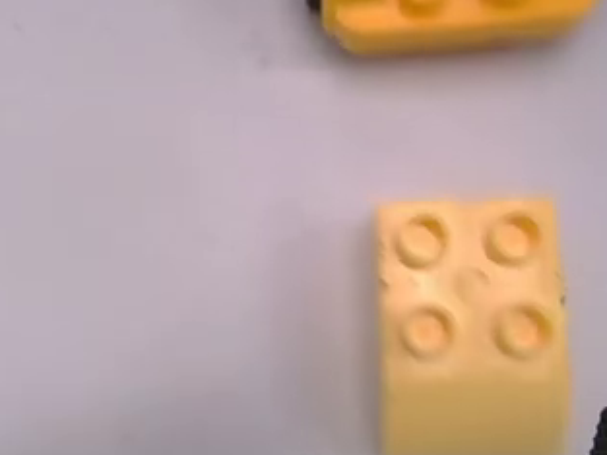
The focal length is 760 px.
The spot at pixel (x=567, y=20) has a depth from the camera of 6 inches.
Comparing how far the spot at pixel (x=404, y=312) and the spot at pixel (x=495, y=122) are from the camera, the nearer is the spot at pixel (x=404, y=312).
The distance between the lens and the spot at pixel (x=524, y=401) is 5 inches.
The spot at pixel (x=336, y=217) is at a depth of 6 inches.
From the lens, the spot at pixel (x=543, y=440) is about 6 inches away.
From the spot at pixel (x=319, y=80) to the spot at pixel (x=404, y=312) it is 2 inches.
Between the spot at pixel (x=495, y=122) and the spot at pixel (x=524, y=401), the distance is 2 inches.
